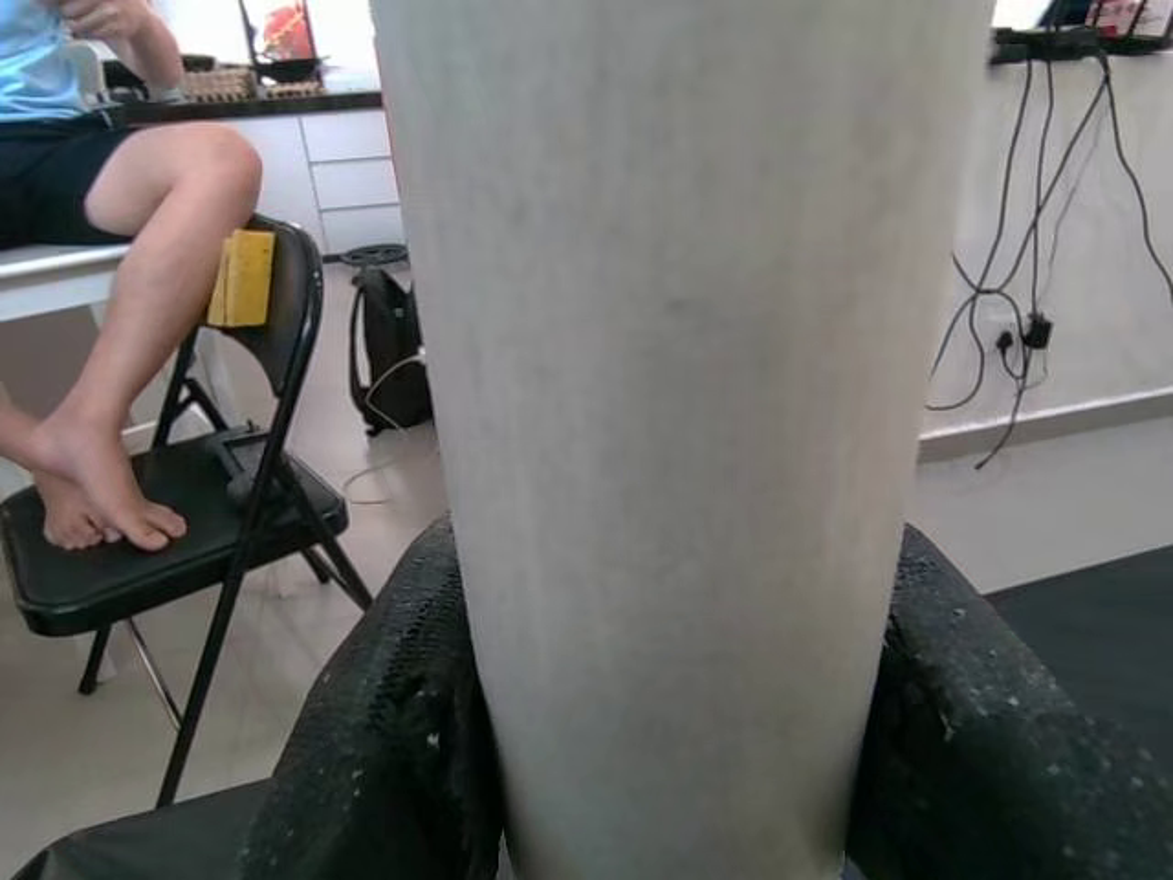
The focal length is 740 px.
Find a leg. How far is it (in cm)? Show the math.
Location: (176, 187)
Opposite edges: (102, 513), (187, 124)
Span in the image = sqrt((187 - 102)^2 + (513 - 124)^2) = 398 px
Real span ≈ 48.2 cm
Depth = focal length * real span / span in the image = 740 * 48.2 / 398 = 89.6 cm
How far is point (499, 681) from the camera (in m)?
0.06
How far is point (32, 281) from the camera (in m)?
0.88
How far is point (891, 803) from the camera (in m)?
0.06
